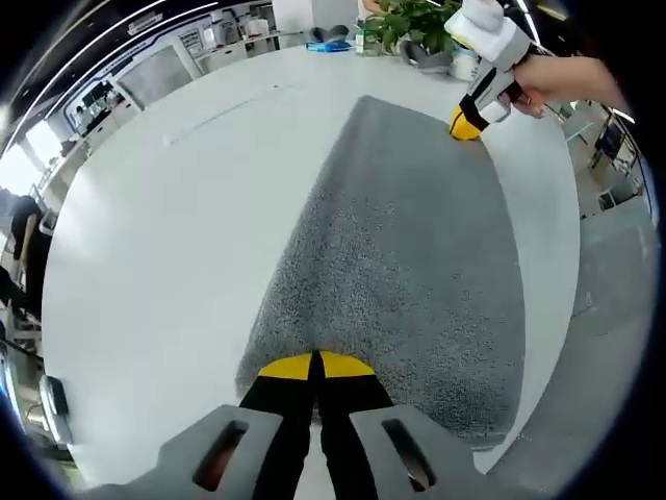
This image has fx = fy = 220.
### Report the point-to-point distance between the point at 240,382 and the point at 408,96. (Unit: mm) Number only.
453

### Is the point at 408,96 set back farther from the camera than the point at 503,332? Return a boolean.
true

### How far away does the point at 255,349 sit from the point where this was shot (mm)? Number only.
114

